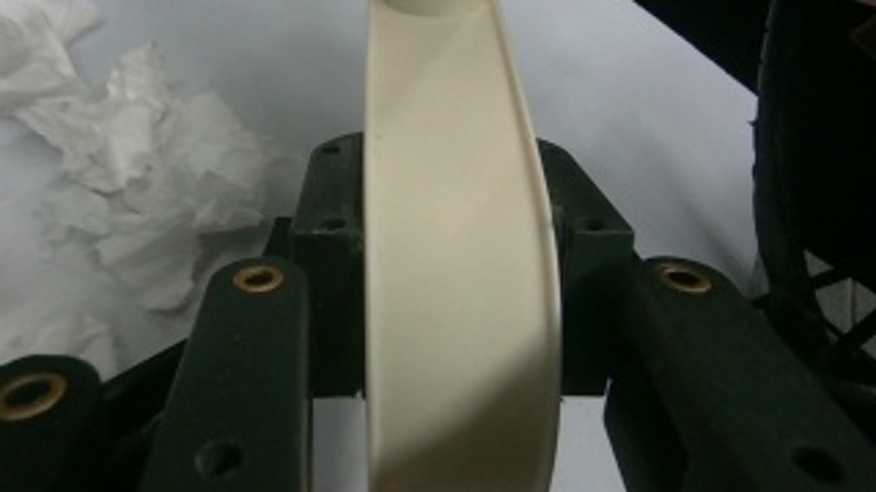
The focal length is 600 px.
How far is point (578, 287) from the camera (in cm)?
7.9
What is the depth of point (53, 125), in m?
0.171
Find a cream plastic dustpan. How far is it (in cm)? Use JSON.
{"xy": [462, 254], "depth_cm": 7.6}
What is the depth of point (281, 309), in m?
0.068
